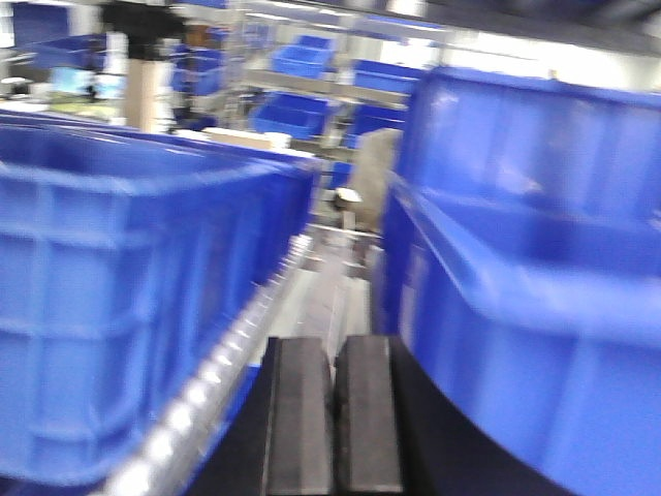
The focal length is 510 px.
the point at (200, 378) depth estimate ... 41 cm.
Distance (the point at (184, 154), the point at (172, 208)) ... 37 cm.
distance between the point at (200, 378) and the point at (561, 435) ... 28 cm.
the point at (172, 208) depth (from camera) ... 28 cm.
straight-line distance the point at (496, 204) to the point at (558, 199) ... 8 cm.
